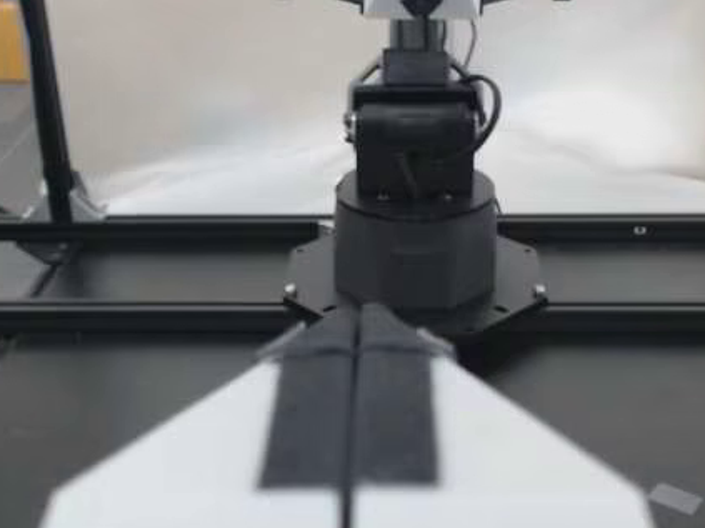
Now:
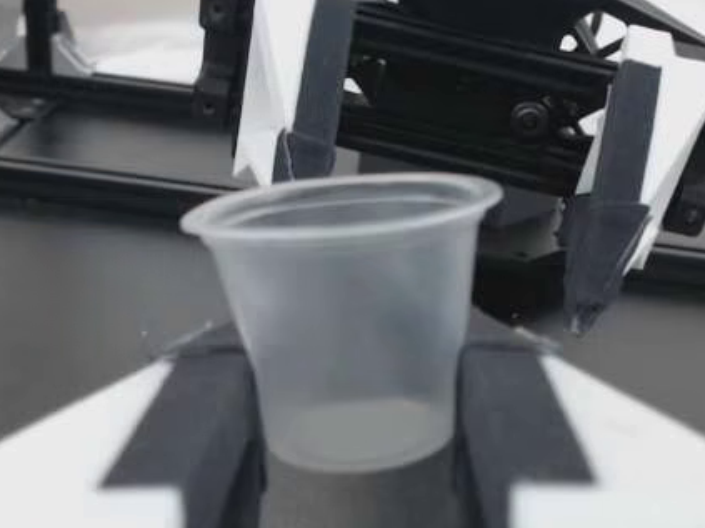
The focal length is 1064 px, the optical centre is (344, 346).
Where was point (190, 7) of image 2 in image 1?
[178, 148]
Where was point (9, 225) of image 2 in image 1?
[65, 358]
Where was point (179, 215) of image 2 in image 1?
[199, 330]
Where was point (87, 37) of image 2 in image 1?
[97, 186]
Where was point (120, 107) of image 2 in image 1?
[133, 241]
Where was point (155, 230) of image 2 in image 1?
[182, 346]
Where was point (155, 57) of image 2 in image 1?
[157, 194]
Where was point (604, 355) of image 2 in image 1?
[545, 401]
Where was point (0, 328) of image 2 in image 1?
[79, 443]
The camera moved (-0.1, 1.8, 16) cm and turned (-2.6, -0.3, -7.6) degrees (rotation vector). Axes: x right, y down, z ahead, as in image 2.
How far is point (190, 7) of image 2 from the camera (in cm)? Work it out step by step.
Match in image 1: (178, 148)
Lens distortion: small
Without the rotation = (178, 148) rotated by (2.6, 0.3, 7.6) degrees = (213, 78)
Parallax in y = 78 - 7 = 71 px
Pixels from centre = 78 - 346 = -268 px
Depth = (focal length × move down - pixels from centre × move ahead) / parallax = (1064 × 1.8 - (-268) × 16) / 71 = (1915.2 - (-4288)) / 71 = 6203.2 / 71 = 87.4 cm
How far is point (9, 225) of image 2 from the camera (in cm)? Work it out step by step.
Match in image 1: (65, 358)
Lens distortion: small
Without the rotation = (65, 358) rotated by (2.6, 0.3, 7.6) degrees = (75, 273)
Parallax in x = 75 - 9 = 66 px
Pixels from centre = 75 - 344 = -269 px
Depth = (focal length × move right - pixels from centre × move ahead) / parallax = (1064 × (-0.1) - (-269) × 16) / 66 = (-106.4 - (-4304)) / 66 = 4197.6 / 66 = 63.6 cm
